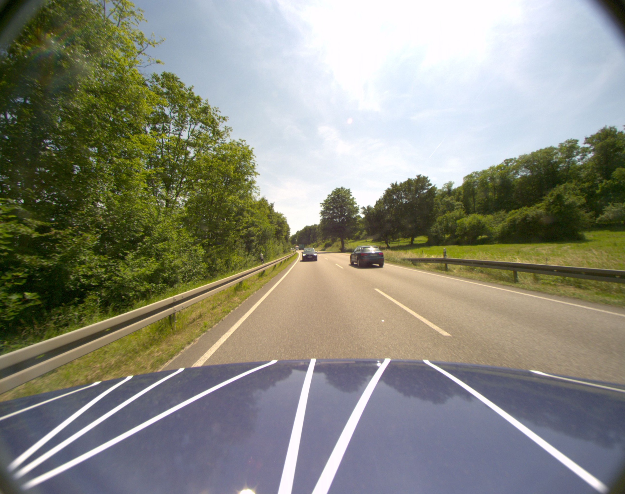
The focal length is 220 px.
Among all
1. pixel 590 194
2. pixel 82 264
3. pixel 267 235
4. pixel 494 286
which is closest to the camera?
pixel 82 264

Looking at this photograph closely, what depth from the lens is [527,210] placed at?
1459 inches

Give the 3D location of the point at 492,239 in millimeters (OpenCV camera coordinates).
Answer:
(33531, -1886, 41206)

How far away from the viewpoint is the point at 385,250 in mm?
13926

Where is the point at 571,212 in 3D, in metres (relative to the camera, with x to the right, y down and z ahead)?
(39.04, -5.55, 33.29)

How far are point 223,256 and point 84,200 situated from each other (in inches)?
411

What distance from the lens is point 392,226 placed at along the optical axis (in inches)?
2308

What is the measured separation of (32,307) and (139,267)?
1964 millimetres

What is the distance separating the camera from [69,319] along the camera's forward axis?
4.71 meters

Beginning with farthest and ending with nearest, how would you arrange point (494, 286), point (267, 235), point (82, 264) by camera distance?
point (267, 235), point (494, 286), point (82, 264)

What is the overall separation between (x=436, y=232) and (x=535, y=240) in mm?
16591

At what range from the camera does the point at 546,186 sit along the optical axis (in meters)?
73.4

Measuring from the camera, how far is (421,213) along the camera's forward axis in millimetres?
53526

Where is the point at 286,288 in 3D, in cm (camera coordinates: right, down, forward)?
(-113, 163, 911)

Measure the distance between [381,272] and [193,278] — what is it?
10367 mm

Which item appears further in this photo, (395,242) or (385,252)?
(395,242)

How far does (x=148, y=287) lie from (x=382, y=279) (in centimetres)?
961

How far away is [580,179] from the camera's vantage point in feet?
206

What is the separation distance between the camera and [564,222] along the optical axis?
109 ft

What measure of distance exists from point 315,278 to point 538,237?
1739 inches

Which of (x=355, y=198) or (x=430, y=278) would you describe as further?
(x=355, y=198)

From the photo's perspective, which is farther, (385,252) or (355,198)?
(355,198)

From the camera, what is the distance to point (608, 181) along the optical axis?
2107 inches
